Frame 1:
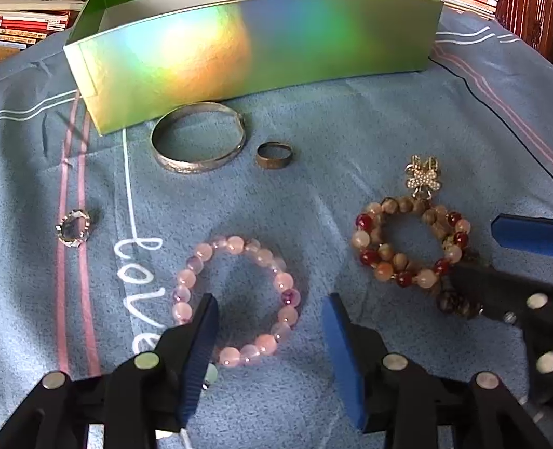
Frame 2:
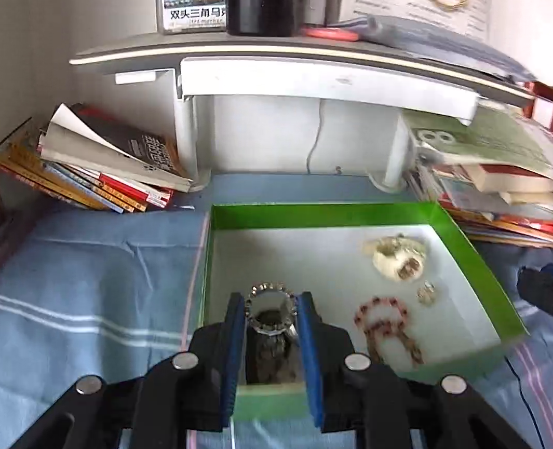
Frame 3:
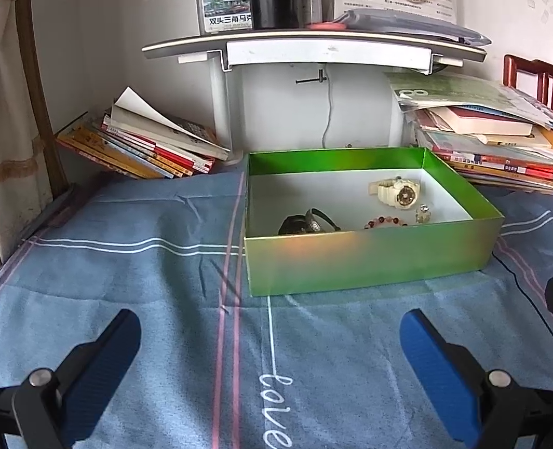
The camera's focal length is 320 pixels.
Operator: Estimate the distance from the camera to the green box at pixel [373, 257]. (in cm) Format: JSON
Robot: {"value_cm": 29.1}
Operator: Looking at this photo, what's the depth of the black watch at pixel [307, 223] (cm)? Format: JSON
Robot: {"value_cm": 35.9}
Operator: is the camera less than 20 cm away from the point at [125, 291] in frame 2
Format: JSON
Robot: {"value": false}
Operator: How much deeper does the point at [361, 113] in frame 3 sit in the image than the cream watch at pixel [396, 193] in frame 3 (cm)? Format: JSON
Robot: {"value_cm": 22.8}
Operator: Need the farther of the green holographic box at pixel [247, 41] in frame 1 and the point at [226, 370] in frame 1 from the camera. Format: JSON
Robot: {"value": "green holographic box at pixel [247, 41] in frame 1"}
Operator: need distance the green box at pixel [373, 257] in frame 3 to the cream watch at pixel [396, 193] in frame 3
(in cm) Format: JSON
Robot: {"value_cm": 16.3}
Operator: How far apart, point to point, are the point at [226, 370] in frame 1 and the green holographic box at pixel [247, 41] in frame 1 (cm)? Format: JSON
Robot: {"value_cm": 18.1}
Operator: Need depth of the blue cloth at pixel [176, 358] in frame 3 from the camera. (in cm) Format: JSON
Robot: {"value_cm": 24.5}
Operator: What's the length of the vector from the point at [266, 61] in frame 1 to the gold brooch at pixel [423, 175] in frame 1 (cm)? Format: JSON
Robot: {"value_cm": 12.3}
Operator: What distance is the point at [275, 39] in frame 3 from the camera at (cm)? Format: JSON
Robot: {"value_cm": 31.4}
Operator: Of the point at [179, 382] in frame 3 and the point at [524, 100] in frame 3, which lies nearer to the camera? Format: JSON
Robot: {"value": "point at [179, 382] in frame 3"}
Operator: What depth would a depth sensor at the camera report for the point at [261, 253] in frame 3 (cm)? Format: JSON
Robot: {"value_cm": 28.0}
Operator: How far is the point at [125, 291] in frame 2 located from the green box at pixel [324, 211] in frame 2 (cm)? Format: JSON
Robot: {"value_cm": 23.7}
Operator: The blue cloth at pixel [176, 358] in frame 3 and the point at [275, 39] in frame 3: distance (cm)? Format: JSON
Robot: {"value_cm": 33.8}
